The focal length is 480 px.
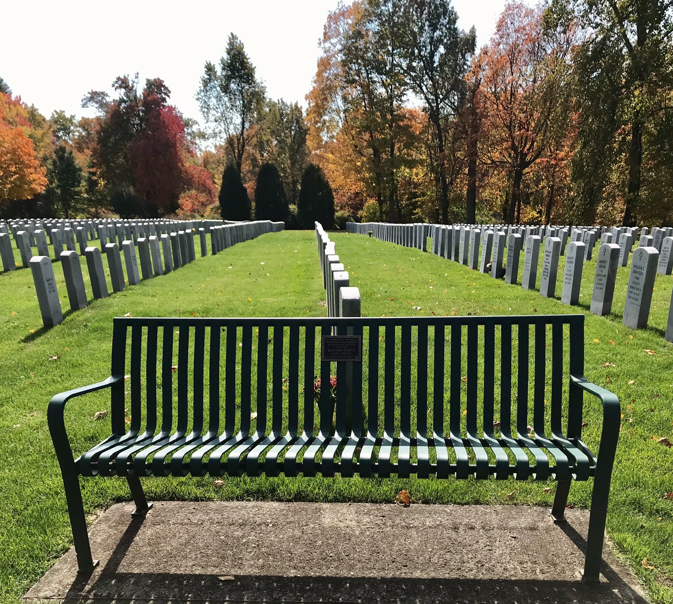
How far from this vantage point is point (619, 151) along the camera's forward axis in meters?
23.8

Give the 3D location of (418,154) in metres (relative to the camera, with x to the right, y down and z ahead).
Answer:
(7.09, -12.72, 41.53)

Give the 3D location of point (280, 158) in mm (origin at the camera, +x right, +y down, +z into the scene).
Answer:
(-6579, -16943, 56969)

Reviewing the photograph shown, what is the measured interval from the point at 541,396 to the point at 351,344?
48.0 inches

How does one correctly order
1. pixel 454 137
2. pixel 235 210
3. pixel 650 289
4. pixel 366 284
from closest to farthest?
pixel 650 289 < pixel 366 284 < pixel 454 137 < pixel 235 210

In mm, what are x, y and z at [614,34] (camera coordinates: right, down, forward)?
(13727, -13208, 23828)

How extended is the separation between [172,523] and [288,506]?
71 cm

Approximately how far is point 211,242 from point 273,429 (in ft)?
57.8

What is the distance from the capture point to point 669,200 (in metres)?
25.9

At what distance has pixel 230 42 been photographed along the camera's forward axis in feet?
168

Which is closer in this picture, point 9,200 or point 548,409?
point 548,409

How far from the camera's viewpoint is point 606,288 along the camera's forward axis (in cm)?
754

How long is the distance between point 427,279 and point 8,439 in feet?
29.2

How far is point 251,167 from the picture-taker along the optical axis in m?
59.4

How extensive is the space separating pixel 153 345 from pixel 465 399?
2879 millimetres

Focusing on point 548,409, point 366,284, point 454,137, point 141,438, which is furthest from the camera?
point 454,137

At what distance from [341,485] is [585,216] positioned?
26.3m

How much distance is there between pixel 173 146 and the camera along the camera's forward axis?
1919 inches

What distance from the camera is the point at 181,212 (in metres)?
58.9

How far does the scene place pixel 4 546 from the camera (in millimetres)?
2760

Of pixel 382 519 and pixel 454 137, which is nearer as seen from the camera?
pixel 382 519

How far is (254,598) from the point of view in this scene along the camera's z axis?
7.77ft
